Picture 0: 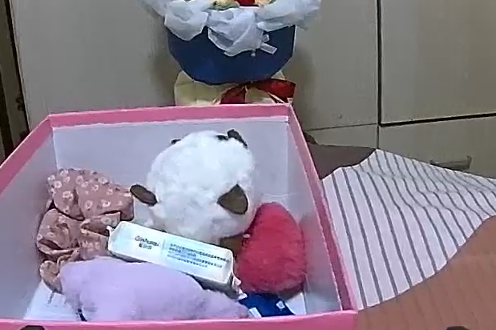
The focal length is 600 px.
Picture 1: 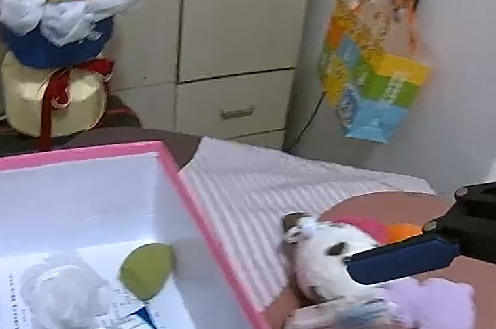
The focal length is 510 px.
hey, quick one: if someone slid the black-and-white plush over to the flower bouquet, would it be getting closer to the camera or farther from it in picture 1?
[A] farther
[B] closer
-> A
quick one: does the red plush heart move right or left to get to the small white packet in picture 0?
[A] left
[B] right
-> A
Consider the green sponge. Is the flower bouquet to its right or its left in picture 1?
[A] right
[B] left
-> B
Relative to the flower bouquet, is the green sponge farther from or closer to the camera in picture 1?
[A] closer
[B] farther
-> A
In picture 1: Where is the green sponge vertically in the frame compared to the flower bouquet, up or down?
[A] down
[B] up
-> A
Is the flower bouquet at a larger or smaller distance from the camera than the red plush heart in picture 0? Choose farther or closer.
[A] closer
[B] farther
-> B
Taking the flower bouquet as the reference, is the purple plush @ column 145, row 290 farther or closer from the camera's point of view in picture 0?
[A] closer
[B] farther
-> A
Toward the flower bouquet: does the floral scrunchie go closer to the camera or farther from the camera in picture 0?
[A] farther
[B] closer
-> A
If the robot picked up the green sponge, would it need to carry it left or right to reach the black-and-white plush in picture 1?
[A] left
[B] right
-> B
